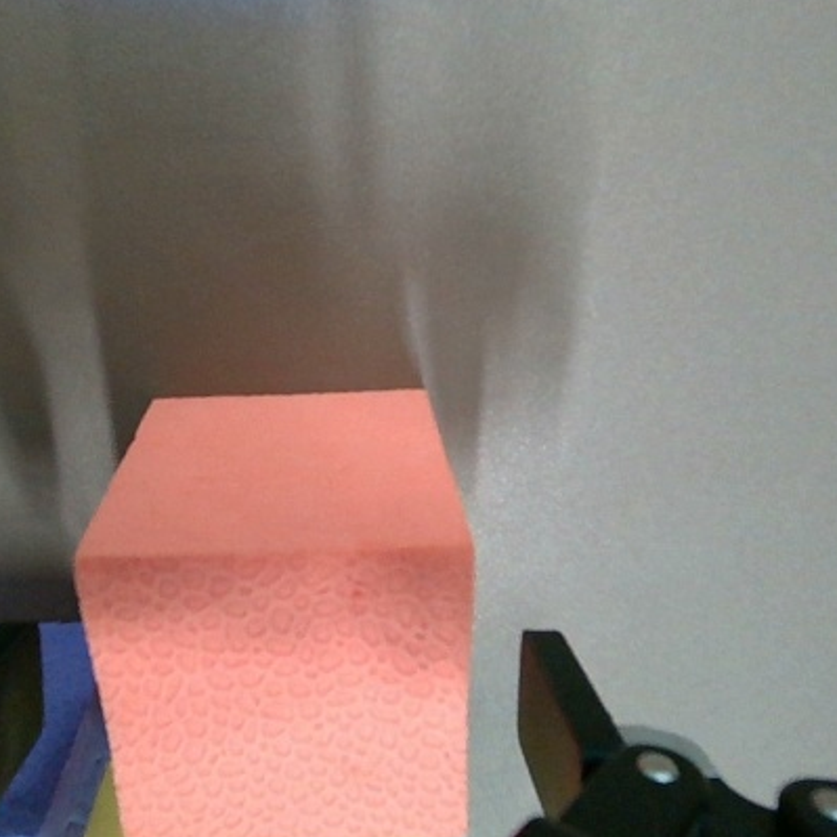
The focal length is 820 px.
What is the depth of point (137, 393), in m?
0.175
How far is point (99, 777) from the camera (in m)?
0.166
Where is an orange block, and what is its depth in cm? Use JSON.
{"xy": [263, 626], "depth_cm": 12.2}
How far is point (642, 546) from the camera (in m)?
0.188
